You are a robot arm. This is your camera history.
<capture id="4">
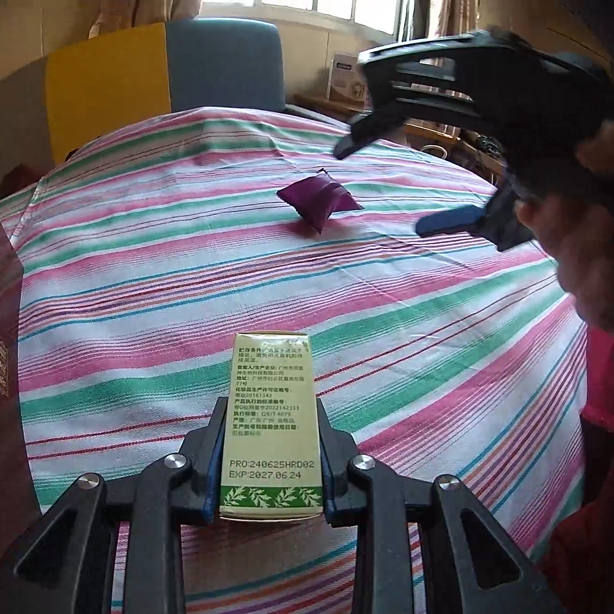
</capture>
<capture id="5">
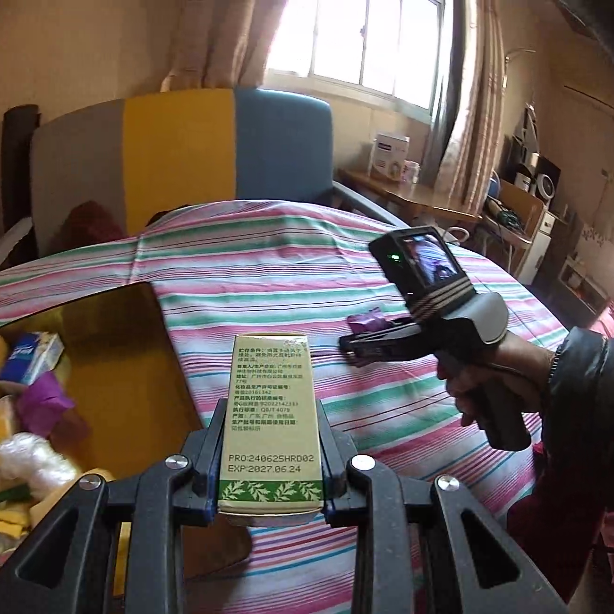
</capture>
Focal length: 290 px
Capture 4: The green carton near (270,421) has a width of 3 cm.
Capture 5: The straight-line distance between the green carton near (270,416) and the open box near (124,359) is 23 cm.
